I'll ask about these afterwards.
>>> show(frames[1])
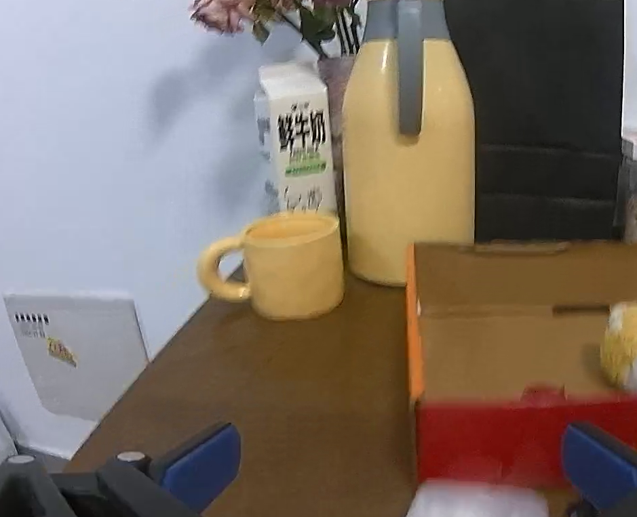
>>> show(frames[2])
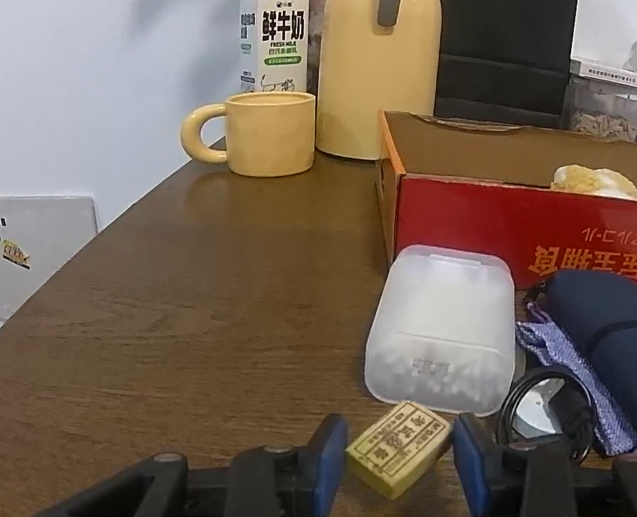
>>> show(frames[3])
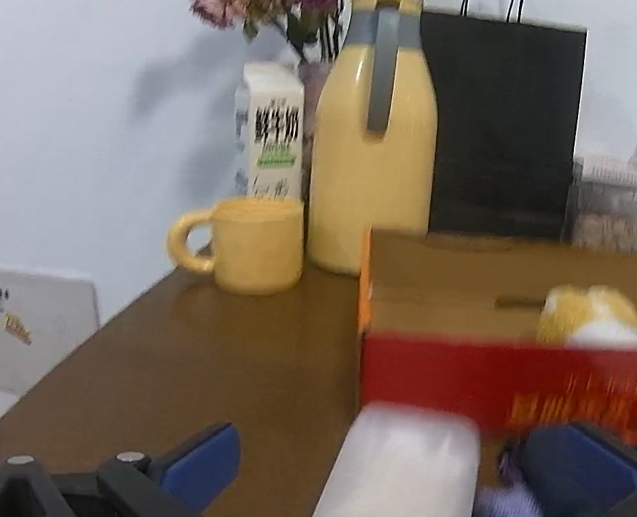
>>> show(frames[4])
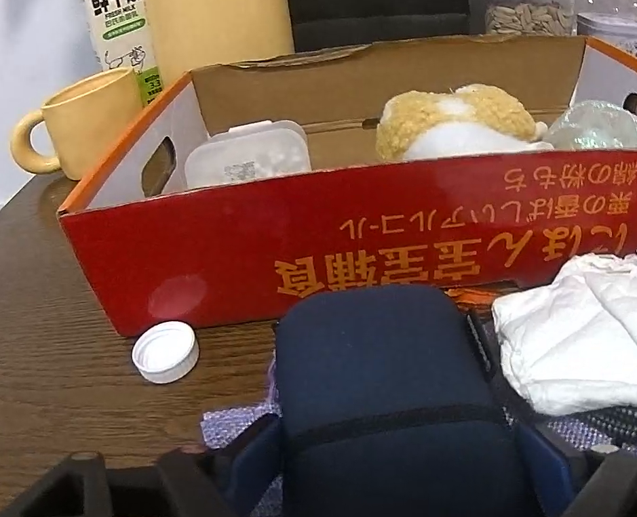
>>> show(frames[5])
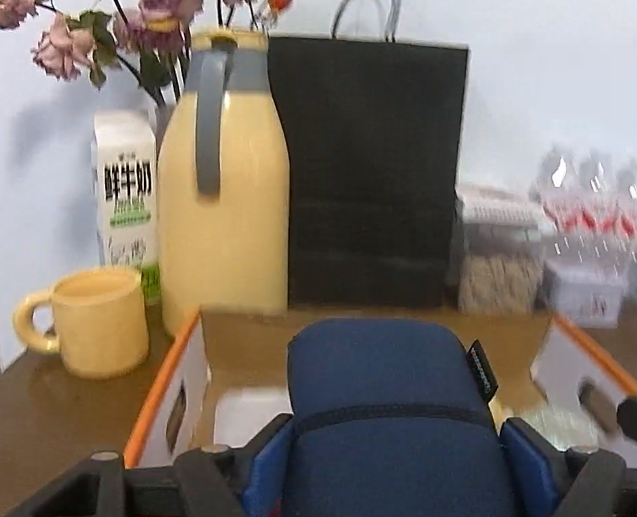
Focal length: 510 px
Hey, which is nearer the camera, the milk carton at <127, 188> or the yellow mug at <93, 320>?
It's the yellow mug.
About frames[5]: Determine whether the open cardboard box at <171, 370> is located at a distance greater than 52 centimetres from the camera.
no
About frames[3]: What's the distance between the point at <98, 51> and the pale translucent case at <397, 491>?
approx 89.9 centimetres
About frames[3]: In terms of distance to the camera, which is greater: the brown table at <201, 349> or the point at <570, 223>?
The point at <570, 223> is deeper.
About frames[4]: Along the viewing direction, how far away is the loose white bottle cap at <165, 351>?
The loose white bottle cap at <165, 351> sits about 21.0 centimetres away.
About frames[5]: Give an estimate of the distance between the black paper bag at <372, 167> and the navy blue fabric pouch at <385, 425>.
That's roughly 48.7 centimetres.
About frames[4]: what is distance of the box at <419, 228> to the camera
The camera is 19.2 centimetres from the box at <419, 228>.
